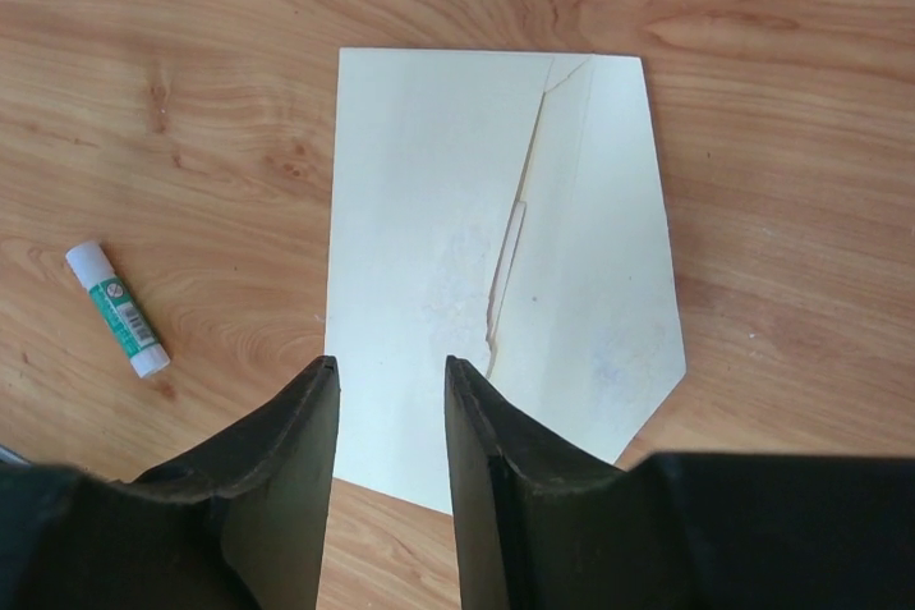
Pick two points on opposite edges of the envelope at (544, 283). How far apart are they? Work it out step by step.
Actual size: about 15.6 cm
Edges: (329, 278), (674, 287)
Apparent size = sqrt((674 - 329)^2 + (287 - 278)^2) = 345 px
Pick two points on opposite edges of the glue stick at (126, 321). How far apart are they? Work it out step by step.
Actual size: about 8.7 cm
Edges: (79, 245), (156, 370)
Apparent size = sqrt((156 - 79)^2 + (370 - 245)^2) = 147 px
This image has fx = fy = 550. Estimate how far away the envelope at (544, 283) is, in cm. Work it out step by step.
Distance = focal length * actual size / apparent size = 550 * 15.6 / 345 = 24.9 cm
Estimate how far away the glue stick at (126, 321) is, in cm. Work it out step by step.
Distance = focal length * actual size / apparent size = 550 * 8.7 / 147 = 32.6 cm
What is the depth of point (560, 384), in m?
0.246
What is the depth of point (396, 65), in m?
0.241
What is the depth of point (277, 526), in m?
0.078
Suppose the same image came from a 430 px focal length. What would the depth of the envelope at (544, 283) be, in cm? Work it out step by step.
Distance = focal length * actual size / apparent size = 430 * 15.6 / 345 = 19.4 cm
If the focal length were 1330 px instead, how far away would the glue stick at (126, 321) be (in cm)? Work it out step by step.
Distance = focal length * actual size / apparent size = 1330 * 8.7 / 147 = 78.7 cm
